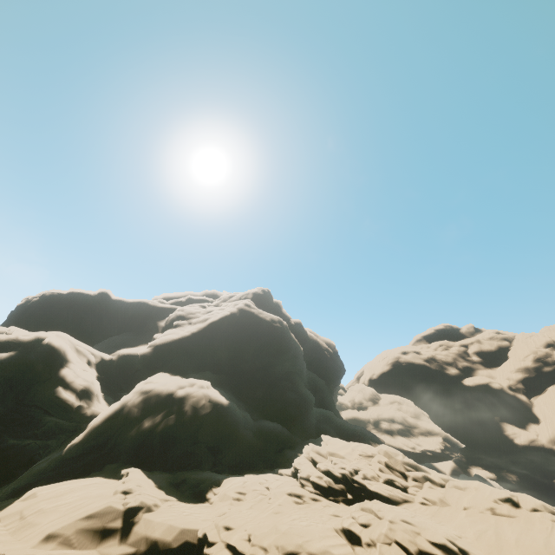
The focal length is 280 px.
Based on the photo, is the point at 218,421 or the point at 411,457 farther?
the point at 411,457

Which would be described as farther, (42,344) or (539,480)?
(539,480)

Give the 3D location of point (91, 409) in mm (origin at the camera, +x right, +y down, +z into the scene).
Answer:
(-15962, 11348, 23812)

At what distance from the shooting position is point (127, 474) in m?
17.5

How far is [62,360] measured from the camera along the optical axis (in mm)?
23719

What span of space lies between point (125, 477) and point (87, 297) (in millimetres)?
39528

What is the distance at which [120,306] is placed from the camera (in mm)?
48469

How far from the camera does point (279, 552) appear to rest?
10.7m

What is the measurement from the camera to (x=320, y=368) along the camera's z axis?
59375 millimetres

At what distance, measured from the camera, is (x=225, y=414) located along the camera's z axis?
83.6 feet

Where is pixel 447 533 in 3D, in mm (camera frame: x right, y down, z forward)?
(6725, 10165, 11008)

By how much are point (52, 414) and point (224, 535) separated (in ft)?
60.0

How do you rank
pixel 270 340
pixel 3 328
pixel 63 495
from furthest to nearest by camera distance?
pixel 270 340 → pixel 3 328 → pixel 63 495

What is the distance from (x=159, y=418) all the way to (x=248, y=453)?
9.26 m

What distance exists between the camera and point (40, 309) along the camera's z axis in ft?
147

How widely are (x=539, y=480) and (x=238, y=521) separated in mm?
109578

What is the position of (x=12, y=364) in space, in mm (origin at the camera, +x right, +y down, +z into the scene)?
(-21406, 7042, 22422)

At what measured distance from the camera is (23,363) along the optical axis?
2270 cm

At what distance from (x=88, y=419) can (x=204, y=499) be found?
12.9m

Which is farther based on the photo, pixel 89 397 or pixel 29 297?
pixel 29 297

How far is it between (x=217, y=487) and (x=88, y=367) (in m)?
19.3

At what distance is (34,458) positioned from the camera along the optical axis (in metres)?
24.4

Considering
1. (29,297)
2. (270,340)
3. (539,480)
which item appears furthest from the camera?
(539,480)
